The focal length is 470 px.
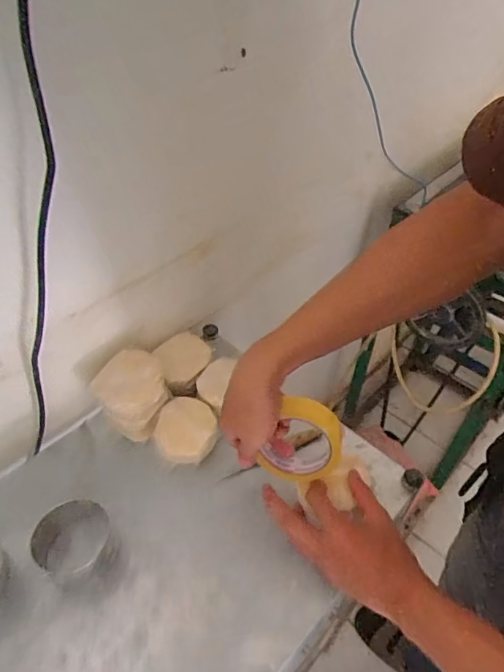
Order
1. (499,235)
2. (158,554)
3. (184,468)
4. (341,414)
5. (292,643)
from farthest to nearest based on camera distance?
(341,414)
(184,468)
(158,554)
(292,643)
(499,235)

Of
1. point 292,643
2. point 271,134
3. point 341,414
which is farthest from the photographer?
point 341,414

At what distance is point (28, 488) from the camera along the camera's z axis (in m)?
0.531

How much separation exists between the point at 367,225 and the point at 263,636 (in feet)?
2.503

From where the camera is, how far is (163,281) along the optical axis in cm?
65.2

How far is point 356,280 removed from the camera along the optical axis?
0.385m

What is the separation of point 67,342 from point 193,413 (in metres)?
0.178

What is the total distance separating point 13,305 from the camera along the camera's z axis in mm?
501

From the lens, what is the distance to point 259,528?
54.5 cm

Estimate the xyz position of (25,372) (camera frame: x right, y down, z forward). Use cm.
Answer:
(-26.1, 4.2, 53.5)

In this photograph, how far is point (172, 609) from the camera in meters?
0.472

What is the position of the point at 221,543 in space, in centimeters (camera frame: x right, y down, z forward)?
(-3.4, 23.6, 52.8)

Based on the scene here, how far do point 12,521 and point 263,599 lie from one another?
0.927ft

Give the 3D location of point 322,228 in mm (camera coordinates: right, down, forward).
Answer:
(138, -212, 914)

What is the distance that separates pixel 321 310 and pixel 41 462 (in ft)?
1.291

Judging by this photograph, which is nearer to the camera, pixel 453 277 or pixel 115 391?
pixel 453 277

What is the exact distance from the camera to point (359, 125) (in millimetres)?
768

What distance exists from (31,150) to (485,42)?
1211 millimetres

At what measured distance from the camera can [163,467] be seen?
1.921 feet

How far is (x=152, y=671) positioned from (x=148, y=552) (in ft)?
0.353

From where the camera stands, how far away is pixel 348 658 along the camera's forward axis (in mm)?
1160

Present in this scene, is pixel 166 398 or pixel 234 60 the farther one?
pixel 166 398

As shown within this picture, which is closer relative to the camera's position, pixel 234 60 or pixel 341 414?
pixel 234 60
